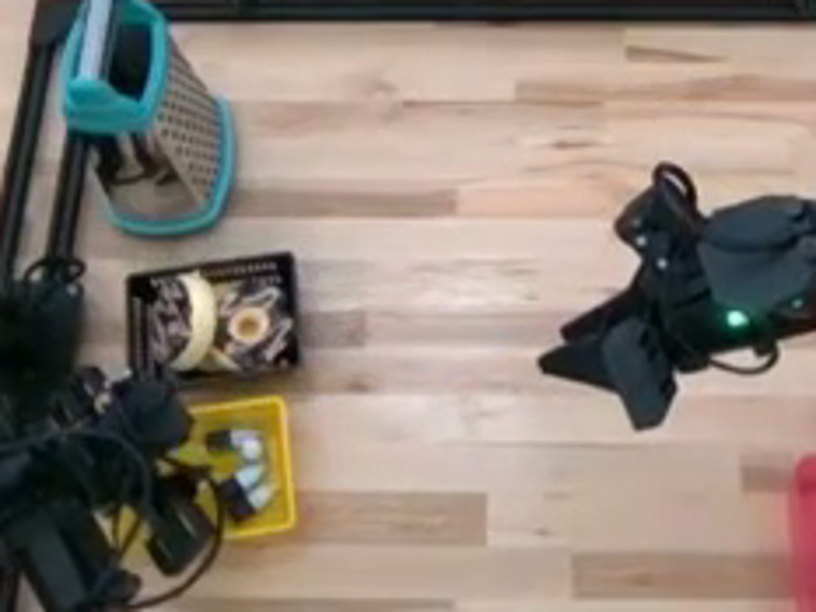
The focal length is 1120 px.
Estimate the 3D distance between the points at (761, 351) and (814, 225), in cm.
12.3
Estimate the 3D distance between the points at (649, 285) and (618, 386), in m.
0.12
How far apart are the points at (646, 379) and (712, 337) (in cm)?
6.9
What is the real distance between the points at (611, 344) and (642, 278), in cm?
12.2
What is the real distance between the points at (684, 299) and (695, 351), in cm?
3.4
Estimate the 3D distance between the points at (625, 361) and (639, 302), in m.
0.12
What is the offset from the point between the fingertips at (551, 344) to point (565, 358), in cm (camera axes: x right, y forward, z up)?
0.7, -3.6, -0.3
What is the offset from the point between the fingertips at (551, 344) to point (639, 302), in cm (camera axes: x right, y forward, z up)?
5.7, -0.4, 2.8
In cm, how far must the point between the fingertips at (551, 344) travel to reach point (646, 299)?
6.9
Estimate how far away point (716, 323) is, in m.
0.66
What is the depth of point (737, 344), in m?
0.67
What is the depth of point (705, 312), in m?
0.66
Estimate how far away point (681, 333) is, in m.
0.67
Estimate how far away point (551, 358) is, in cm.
71.1
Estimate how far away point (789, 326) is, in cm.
64.5
